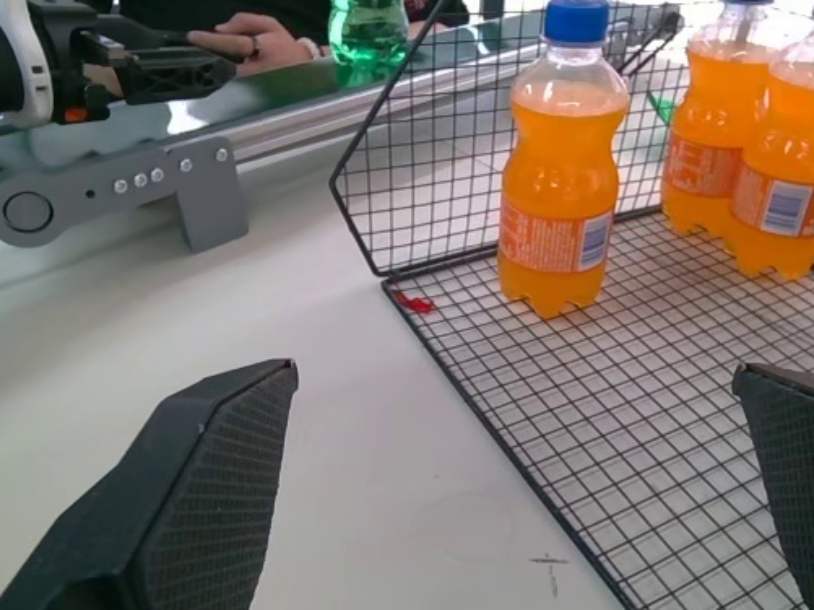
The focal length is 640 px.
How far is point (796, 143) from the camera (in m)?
0.341
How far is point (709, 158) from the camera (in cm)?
39.2
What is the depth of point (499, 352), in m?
0.339
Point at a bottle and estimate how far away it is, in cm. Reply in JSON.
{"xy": [569, 98], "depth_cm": 29.5}
